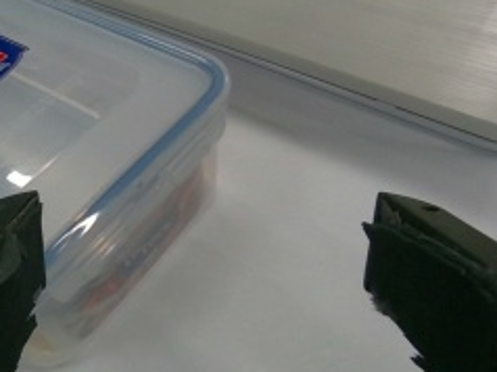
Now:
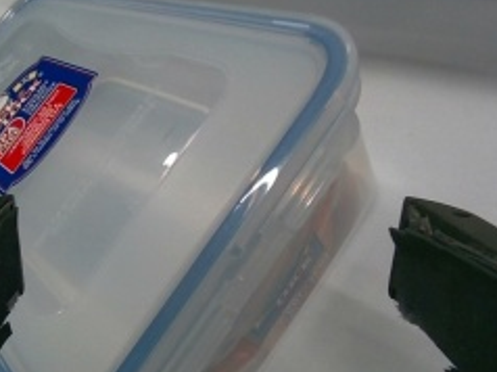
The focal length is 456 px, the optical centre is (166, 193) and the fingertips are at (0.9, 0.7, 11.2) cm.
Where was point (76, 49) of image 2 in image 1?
[3, 24]
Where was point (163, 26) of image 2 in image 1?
[89, 29]
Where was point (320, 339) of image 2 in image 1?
[166, 293]
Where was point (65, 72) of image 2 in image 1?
out of view
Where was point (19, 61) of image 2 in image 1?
out of view
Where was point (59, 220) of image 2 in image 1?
out of view
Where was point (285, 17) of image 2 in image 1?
[186, 49]
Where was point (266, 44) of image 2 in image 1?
[171, 63]
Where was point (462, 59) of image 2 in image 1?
[280, 119]
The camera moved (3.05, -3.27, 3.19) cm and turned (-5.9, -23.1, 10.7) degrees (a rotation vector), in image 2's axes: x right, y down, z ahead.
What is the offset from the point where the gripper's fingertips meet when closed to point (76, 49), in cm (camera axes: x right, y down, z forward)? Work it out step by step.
Same point in image 1: (3, 24)
Lens distortion: small
Corrected for the turn = (3, 24) rotated by (5.9, 23.1, -10.7) degrees = (158, -2)
Shift in x = 158 - 76 = 82 px
Pixels from centre = 158 - 166 = -8 px
Depth = (focal length * move right - pixels from centre * move ahead) / shift = (456 * 3.05 - (-8) * 3.19) / 82 = (1390.8 - (-25.52)) / 82 = 1416.32 / 82 = 17.3 cm
Right of the camera = (x - centre x) * depth / focal length = (76 - 166) * 17.3 / 456 = -3.4 cm
Down from the camera = (y - centre y) * depth / focal length = (49 - 193) * 17.3 / 456 = -5.5 cm
From the fingertips = (right, down, depth) - fingertips = (-3.4, -5.5, 17.3) - (0.9, 0.7, 11.2) = (-4.3, -6.2, 6.1) cm
Is that point where the fingertips would close? no
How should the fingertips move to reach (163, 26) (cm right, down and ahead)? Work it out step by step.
Same point in image 1: (89, 29)
Lens distortion: small
Corrected for the turn = (89, 29) rotated by (5.9, 23.1, -10.7) degrees = (240, -26)
Shift in x = 240 - 163 = 77 px
Pixels from centre = 240 - 166 = 74 px
Depth = (focal length * move right - pixels from centre * move ahead) / shift = (456 * 3.05 - 74 * 3.19) / 77 = (1390.8 - 236.06) / 77 = 1154.74 / 77 = 15.0 cm
Right of the camera = (x - centre x) * depth / focal length = (163 - 166) * 15.0 / 456 = -0.1 cm
Down from the camera = (y - centre y) * depth / focal length = (26 - 193) * 15.0 / 456 = -5.5 cm
From the fingertips = (right, down, depth) - fingertips = (-0.1, -5.5, 15.0) - (0.9, 0.7, 11.2) = (-1.0, -6.2, 3.8) cm
Is that point where the fingertips would close? no
